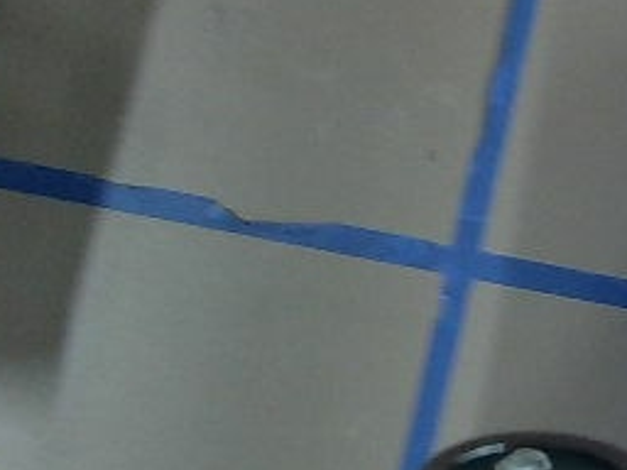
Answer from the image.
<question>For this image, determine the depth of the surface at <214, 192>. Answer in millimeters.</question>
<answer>~374 millimeters</answer>
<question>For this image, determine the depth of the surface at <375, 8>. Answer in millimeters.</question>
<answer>~359 millimeters</answer>
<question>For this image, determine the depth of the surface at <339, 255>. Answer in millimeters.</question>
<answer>~376 millimeters</answer>
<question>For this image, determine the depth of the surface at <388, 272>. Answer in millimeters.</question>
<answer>~376 millimeters</answer>
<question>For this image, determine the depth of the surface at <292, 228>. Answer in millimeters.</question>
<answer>~375 millimeters</answer>
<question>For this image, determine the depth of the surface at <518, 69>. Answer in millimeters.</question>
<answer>~360 millimeters</answer>
